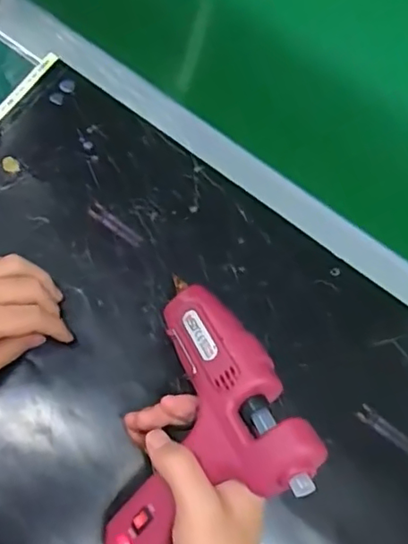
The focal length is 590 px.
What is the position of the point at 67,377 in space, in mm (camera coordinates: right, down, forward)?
(-103, 79, 424)

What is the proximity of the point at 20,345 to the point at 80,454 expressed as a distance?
0.090 m

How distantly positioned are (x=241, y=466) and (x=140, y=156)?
275 millimetres

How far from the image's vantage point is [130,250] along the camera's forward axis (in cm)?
46.2

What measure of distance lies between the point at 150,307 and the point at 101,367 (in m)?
0.060

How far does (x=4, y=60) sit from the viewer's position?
1.624ft

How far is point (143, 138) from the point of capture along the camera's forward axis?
49.7 centimetres

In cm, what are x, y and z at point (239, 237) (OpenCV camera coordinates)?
(2.5, -2.5, 46.9)

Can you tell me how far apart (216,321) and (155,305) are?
8.4 cm

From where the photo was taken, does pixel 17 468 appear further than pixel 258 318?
No

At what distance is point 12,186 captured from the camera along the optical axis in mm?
463

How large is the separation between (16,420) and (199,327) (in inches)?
6.08

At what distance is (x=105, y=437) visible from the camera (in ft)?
1.344

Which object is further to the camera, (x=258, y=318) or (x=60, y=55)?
(x=60, y=55)

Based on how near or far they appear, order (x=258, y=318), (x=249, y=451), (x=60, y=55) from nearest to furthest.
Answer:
(x=249, y=451) → (x=258, y=318) → (x=60, y=55)

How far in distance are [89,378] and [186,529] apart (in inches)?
5.81

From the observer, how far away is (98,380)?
16.77 inches

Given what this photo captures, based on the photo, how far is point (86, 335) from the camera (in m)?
0.435

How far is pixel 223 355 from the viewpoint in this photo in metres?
0.358

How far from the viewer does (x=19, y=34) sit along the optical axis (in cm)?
51.9

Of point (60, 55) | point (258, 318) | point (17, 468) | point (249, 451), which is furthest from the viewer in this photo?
point (60, 55)

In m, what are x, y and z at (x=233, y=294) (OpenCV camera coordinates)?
(0.020, 0.019, 0.464)

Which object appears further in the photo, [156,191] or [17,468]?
[156,191]
